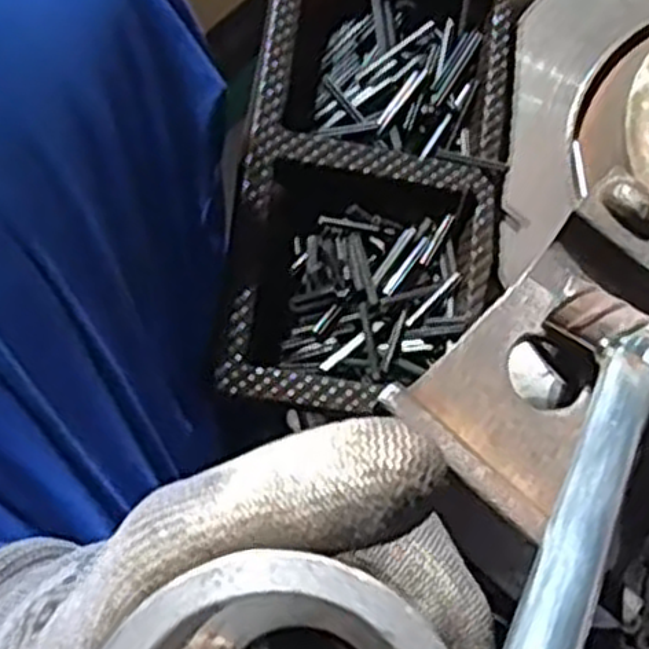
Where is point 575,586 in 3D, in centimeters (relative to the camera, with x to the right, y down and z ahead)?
(7.0, 7.3, 27.0)

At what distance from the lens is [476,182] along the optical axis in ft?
1.407

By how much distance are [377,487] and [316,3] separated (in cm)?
38.6

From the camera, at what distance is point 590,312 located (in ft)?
1.168

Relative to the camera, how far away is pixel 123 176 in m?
0.341

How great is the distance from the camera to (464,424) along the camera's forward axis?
36.6 cm

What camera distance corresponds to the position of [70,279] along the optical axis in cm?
33.1

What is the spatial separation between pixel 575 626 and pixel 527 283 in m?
0.161

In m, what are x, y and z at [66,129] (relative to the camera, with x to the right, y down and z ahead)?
(-0.088, -0.067, 0.324)

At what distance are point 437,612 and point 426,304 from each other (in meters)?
0.275

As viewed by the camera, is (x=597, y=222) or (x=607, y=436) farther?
(x=597, y=222)

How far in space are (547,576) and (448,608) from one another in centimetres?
11.7

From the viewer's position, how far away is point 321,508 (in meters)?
0.129

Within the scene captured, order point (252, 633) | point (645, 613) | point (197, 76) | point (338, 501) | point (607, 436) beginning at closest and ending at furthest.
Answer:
point (338, 501) → point (252, 633) → point (607, 436) → point (197, 76) → point (645, 613)

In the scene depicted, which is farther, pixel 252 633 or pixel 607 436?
pixel 607 436

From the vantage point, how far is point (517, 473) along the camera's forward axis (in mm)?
358

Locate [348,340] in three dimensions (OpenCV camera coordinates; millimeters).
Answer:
(11, 7, 427)

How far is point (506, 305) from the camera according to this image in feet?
1.263

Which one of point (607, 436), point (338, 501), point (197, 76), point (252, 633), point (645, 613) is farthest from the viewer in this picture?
point (645, 613)

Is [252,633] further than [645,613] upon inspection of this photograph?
No

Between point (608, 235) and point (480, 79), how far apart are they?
0.393ft

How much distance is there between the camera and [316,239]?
0.429 meters

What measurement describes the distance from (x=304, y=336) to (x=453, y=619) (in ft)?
0.873
